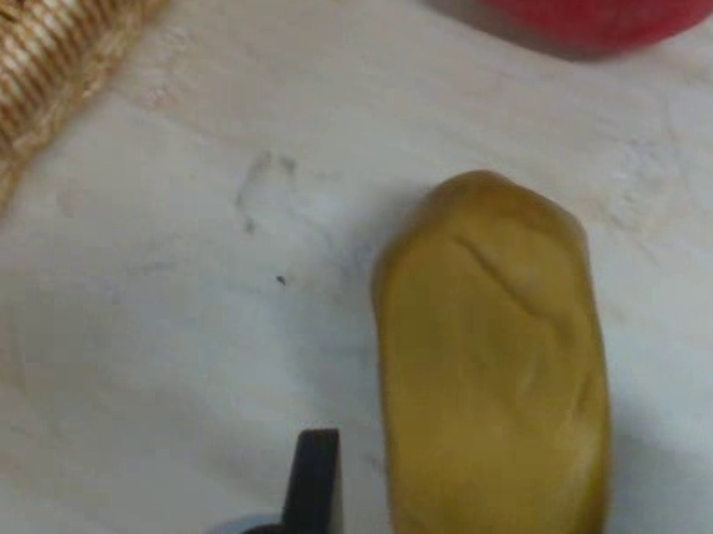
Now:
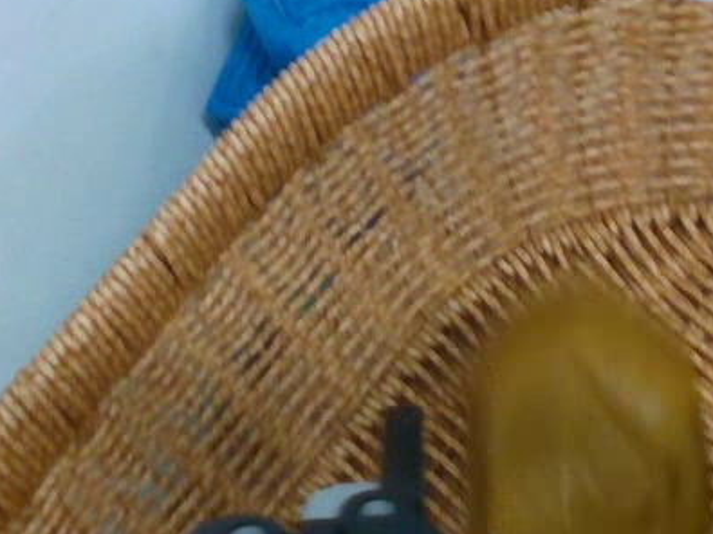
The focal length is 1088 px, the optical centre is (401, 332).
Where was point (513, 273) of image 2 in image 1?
out of view
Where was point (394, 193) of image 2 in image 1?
out of view
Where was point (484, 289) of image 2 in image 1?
out of view
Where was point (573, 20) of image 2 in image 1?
out of view
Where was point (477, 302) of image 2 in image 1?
out of view
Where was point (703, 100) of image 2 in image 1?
out of view
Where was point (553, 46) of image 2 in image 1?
out of view
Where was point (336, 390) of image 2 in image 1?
out of view
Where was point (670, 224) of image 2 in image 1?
out of view
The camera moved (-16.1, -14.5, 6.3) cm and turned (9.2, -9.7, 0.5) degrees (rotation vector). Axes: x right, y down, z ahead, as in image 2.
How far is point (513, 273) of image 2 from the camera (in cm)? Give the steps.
Same point in image 1: out of view, so can't triangulate
Depth ≈ 29.7 cm
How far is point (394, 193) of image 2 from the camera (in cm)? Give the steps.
Same point in image 1: out of view, so can't triangulate
Depth ≈ 28.2 cm
